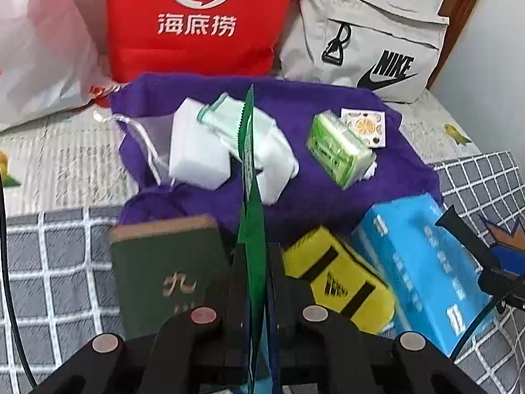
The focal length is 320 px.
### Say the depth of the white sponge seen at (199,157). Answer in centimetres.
It's about 28 cm away.

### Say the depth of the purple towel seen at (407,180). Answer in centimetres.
It's about 37 cm away.

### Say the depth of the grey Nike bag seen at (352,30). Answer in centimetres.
It's about 40 cm away.

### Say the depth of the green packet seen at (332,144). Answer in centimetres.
It's about 33 cm away.

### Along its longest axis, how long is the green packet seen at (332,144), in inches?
Best guess, 3 in.

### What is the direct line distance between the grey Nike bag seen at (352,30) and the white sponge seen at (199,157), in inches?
12 in or so.

